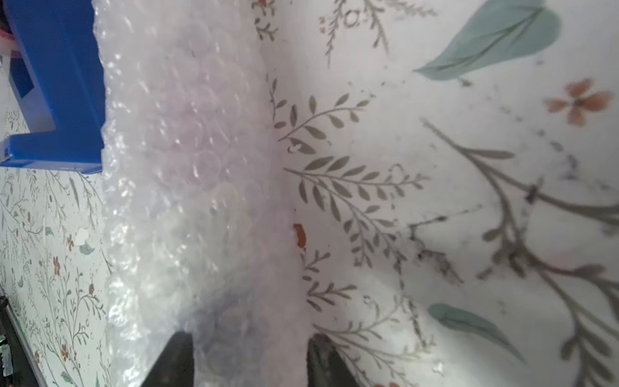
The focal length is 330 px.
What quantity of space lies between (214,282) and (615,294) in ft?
0.346

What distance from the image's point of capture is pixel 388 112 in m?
0.119

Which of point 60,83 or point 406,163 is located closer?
point 406,163

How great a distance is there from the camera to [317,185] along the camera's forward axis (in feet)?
0.445

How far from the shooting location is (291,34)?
0.136 m

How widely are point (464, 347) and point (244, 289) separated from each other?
0.228 feet

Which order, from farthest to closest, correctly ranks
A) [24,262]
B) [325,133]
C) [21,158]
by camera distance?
[24,262] > [21,158] > [325,133]

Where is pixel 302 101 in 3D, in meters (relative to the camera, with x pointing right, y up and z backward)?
(-0.004, 0.036, -0.136)

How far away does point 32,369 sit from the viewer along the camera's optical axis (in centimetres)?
35.0

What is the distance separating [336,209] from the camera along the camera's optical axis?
0.434 feet

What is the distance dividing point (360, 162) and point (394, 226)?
24mm

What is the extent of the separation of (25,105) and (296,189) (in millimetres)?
200

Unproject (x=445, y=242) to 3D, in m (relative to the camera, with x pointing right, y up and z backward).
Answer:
(0.041, -0.014, -0.114)

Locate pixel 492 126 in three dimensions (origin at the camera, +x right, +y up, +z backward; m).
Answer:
(0.051, 0.019, -0.105)

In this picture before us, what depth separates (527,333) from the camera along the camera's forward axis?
0.106 metres

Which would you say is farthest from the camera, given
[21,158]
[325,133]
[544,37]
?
[21,158]

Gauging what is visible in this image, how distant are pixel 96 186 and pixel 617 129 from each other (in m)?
0.285

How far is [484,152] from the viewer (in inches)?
4.19

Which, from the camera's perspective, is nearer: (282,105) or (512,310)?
(512,310)

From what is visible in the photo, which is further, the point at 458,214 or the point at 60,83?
the point at 60,83

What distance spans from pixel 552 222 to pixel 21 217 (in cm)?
49.5

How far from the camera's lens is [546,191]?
0.330 feet

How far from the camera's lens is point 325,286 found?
0.137 m
